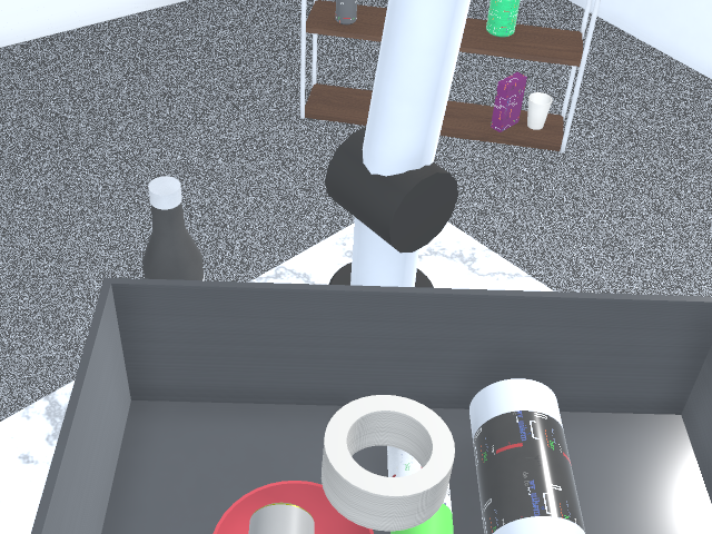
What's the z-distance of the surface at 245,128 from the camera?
2888 mm
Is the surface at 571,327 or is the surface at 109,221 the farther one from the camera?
The surface at 109,221
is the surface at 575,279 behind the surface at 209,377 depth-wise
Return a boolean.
True
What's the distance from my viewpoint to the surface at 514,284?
1150 mm
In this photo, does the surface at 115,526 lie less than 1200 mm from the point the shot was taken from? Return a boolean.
True
